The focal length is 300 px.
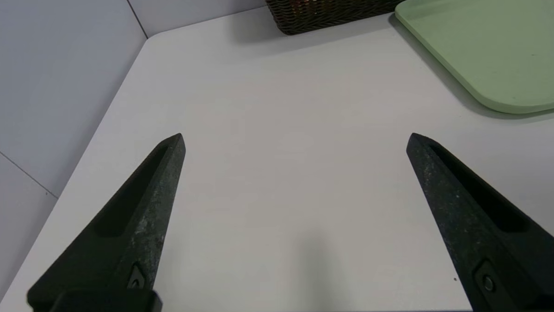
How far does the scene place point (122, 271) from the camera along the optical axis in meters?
0.066

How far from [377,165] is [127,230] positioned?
0.720ft

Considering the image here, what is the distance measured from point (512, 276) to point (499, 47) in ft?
1.157

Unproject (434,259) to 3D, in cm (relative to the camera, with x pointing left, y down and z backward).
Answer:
(-10.2, 6.7, -19.5)

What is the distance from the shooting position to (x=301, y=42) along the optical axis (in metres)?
0.432

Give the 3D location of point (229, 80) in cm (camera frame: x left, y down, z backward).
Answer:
(6.4, -10.2, -40.0)

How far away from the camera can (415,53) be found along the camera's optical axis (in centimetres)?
35.4

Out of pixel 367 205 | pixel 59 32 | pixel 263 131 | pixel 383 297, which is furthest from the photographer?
pixel 59 32

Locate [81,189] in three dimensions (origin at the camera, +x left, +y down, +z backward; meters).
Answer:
(0.209, 0.036, -0.313)

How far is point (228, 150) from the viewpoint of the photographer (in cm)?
30.6

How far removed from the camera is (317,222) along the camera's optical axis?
230 mm

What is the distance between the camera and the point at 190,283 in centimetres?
21.8

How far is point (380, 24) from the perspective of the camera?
16.51 inches

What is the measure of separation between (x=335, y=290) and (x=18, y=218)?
0.296 meters

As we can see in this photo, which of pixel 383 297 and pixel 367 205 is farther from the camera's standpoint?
pixel 367 205

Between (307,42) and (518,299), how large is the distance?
16.23 inches

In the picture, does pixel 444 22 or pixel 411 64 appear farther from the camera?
pixel 444 22

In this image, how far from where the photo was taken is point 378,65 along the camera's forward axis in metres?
0.352

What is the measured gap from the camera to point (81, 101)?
0.382 metres

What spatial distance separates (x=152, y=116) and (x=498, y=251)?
38.2 centimetres

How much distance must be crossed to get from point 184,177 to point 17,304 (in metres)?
0.162

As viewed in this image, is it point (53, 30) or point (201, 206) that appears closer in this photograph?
point (201, 206)

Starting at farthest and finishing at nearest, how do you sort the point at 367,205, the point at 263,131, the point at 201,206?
the point at 263,131
the point at 201,206
the point at 367,205
